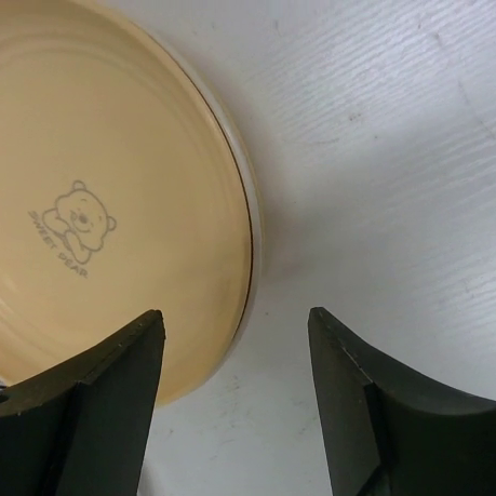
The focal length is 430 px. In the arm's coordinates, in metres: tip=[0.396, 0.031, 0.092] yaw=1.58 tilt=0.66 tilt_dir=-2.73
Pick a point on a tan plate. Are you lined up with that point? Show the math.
Tan plate: at (77, 202)
Where the gripper would land, going straight down: (281, 264)
Error right in the picture ≈ -0.109 m
Error up in the picture ≈ 0.029 m
Picture right, in the arm's axes = (cos(yaw), sin(yaw)) = (cos(1.58), sin(1.58)) = (-0.009, 1.000)
Picture up, in the arm's axes = (-sin(yaw), cos(yaw)) = (-1.000, -0.009)
Move = error right × picture right + error up × picture up = -0.109 × (-0.009, 1.000) + 0.029 × (-1.000, -0.009) = (-0.028, -0.109) m
New position = tip + move = (0.396, 0.031) + (-0.028, -0.109) = (0.368, -0.078) m
Length of the move = √((-0.028)² + (-0.109)²) = 0.113 m
Lined up (within 0.02 m)? 0.113 ≥ 0.02, so no
